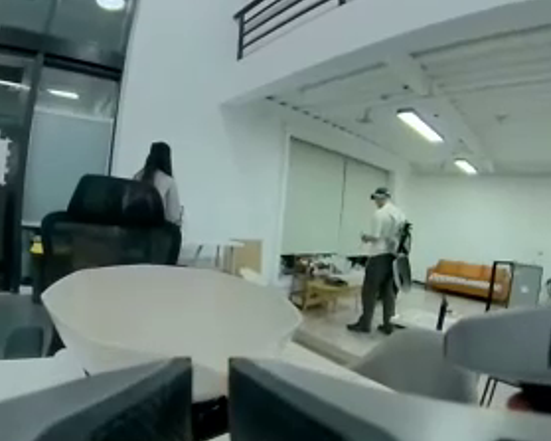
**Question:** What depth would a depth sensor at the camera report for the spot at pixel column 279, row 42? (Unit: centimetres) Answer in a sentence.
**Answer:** It's 262 centimetres away.

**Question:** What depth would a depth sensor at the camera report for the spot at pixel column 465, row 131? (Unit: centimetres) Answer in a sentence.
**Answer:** It's 386 centimetres away.

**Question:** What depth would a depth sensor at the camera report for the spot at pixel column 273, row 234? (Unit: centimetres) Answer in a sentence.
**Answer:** It's 399 centimetres away.

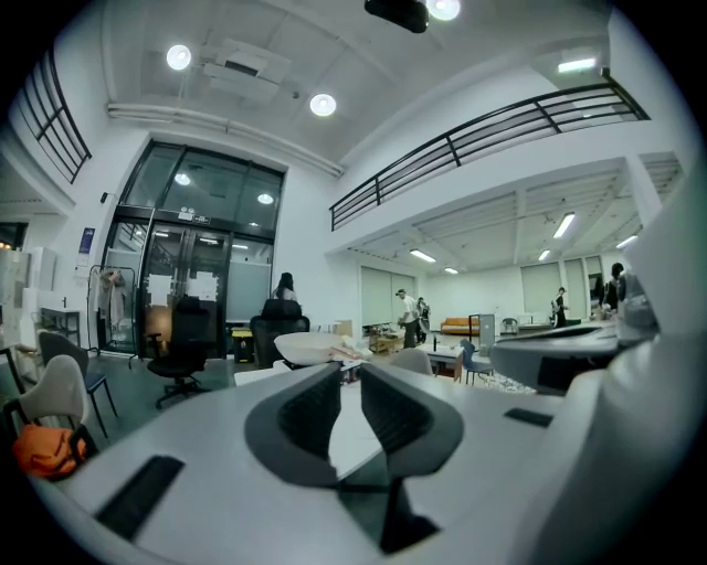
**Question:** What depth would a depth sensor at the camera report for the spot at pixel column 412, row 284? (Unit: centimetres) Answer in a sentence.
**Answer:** It's 641 centimetres away.

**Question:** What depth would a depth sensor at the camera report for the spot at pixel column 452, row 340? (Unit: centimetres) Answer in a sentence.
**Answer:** It's 473 centimetres away.

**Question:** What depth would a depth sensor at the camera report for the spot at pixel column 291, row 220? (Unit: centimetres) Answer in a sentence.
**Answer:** It's 341 centimetres away.

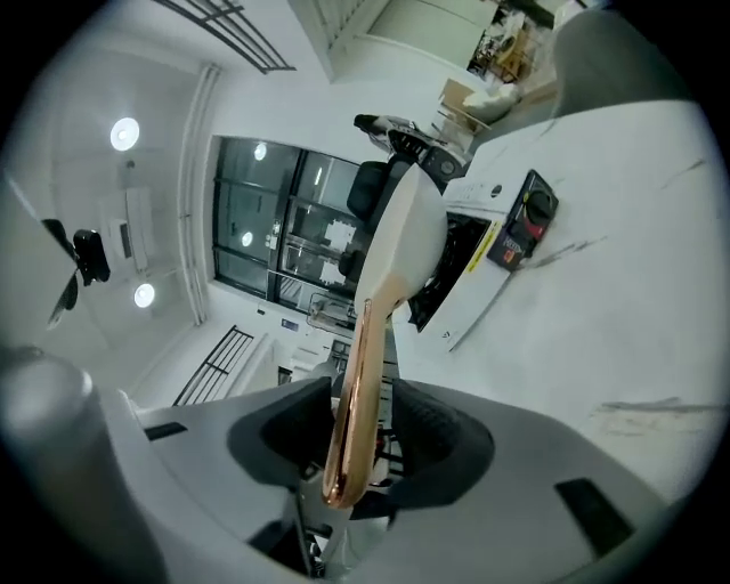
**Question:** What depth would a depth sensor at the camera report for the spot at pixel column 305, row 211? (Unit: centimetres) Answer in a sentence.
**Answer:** It's 297 centimetres away.

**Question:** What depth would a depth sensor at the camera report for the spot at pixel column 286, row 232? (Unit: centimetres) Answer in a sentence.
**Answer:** It's 318 centimetres away.

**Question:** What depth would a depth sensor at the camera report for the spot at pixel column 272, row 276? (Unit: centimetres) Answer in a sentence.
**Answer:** It's 370 centimetres away.

